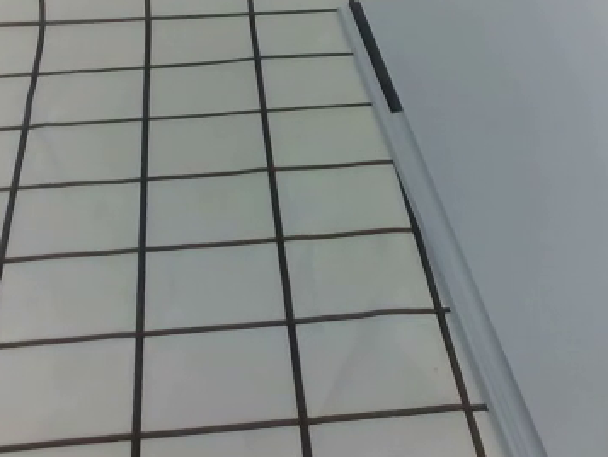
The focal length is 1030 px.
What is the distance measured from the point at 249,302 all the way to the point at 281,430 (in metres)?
0.05

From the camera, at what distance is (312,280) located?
342mm

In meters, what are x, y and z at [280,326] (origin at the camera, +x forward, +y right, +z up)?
(0.327, -0.008, -0.031)

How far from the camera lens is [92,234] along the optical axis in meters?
0.36

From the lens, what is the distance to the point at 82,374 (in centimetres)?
31.4

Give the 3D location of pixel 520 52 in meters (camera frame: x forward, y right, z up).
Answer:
(0.441, 0.093, 0.076)

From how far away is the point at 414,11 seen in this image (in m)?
0.47

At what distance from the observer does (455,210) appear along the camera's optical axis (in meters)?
0.37

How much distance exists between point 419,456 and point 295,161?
13.8cm

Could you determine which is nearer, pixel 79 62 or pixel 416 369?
pixel 416 369

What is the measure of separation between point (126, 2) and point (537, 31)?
0.19m

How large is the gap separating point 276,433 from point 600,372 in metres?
0.10

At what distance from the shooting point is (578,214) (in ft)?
1.20

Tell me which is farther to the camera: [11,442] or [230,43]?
[230,43]

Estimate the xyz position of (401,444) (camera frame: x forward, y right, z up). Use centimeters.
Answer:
(29.3, 2.7, -6.1)

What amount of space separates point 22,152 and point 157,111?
5.5 cm

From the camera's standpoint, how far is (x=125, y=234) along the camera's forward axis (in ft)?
1.18

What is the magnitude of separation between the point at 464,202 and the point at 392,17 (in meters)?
0.13

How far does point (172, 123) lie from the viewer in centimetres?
40.7

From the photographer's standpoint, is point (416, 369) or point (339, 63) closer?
point (416, 369)

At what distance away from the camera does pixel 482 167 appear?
38.4 centimetres
